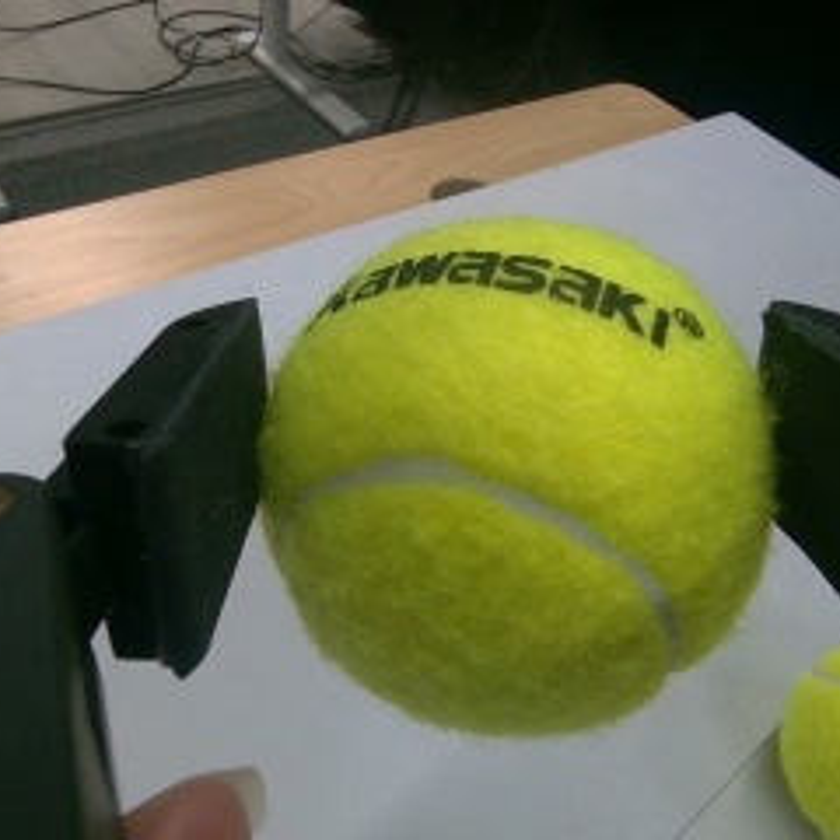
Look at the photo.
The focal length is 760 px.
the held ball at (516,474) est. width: 5cm
